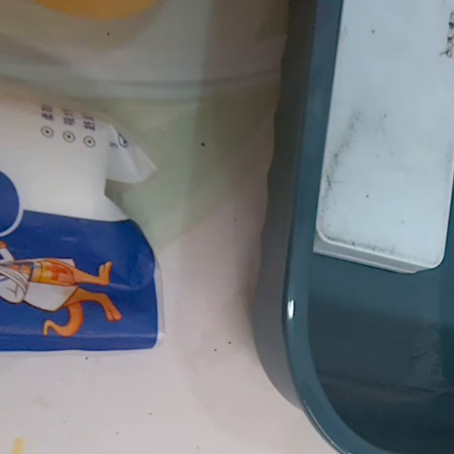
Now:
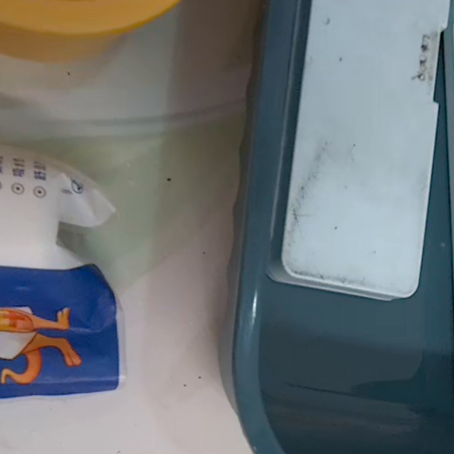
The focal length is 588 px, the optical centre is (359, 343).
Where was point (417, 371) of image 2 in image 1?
[435, 347]
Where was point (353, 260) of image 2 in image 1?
[383, 228]
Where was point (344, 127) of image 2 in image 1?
[376, 98]
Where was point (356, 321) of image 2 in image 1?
[380, 294]
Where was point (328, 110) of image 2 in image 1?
[361, 80]
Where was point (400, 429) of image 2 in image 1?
[420, 402]
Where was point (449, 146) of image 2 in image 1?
out of view
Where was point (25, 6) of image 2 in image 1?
out of view
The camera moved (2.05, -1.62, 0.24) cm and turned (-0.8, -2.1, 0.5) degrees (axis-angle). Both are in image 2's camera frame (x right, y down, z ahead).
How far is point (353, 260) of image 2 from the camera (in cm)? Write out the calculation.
In image 1: (383, 228)
Lens distortion: small, but non-square pixels can throw off triangulation
Estimated depth ≈ 23.7 cm
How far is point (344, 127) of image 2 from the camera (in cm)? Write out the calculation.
In image 1: (376, 98)
Lens distortion: small, but non-square pixels can throw off triangulation
Estimated depth ≈ 23.3 cm
